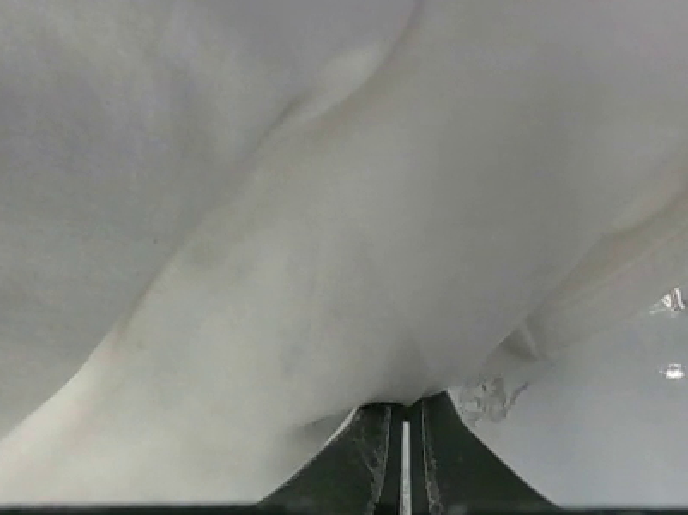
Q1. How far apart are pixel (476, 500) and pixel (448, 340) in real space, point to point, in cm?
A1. Best guess: 6.8 centimeters.

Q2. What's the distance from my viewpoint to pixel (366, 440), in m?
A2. 0.100 meters or so.

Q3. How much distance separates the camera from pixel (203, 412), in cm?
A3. Somewhere near 16.2 centimeters.

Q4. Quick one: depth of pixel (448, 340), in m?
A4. It's 0.143 meters away.

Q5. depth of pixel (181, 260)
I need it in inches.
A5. Maybe 6.2 inches.

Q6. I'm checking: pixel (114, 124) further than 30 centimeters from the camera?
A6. nope

